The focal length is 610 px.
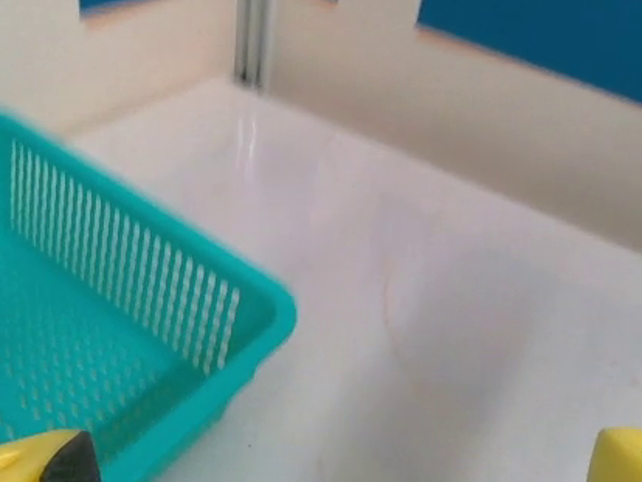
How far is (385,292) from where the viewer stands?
544mm

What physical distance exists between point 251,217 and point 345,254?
3.97 inches

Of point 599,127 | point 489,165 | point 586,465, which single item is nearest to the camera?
point 586,465

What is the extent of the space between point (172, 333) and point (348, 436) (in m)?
0.143

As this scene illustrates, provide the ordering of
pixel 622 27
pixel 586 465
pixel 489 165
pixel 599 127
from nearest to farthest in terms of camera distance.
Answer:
1. pixel 586 465
2. pixel 622 27
3. pixel 599 127
4. pixel 489 165

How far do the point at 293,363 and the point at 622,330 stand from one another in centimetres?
30.3

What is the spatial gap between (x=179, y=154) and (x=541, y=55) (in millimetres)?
416

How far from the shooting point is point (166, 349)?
0.446 metres

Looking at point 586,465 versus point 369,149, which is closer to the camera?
point 586,465

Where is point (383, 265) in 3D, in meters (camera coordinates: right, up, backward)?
(0.059, -0.023, -0.571)

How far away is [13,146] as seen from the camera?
487 mm

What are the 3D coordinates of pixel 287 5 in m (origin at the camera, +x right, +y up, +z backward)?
(-0.045, 0.319, -0.822)

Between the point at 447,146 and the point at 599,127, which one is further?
the point at 447,146

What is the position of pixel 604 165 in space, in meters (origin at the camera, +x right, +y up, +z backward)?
(0.322, 0.087, -0.684)

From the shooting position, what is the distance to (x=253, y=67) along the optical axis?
0.878m

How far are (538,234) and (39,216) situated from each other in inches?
18.99

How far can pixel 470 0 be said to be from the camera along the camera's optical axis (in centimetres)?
68.2

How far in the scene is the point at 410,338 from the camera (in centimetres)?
50.4

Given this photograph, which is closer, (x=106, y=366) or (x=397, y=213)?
(x=106, y=366)

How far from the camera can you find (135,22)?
687 mm

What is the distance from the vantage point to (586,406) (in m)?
0.471

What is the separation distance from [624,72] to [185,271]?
503mm

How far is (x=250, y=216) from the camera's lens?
604mm
